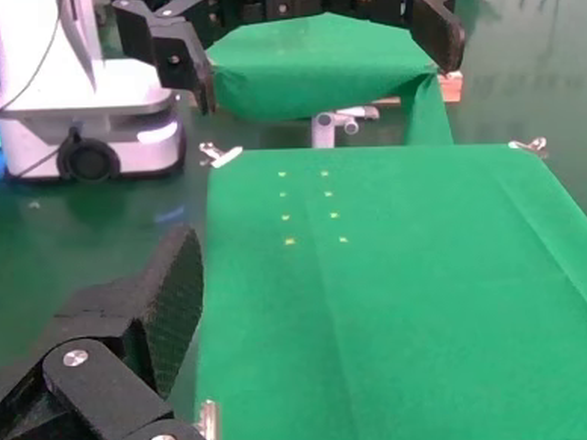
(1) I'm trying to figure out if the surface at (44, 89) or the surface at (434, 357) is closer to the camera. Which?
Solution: The surface at (434, 357) is closer to the camera.
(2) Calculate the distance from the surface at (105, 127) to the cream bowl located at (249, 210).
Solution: I'd need a view that shows the cream bowl, and this one doesn't.
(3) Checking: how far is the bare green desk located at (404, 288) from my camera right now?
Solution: 0.83m from the camera.
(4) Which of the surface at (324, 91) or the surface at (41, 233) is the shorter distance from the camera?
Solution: Should be the surface at (324, 91).
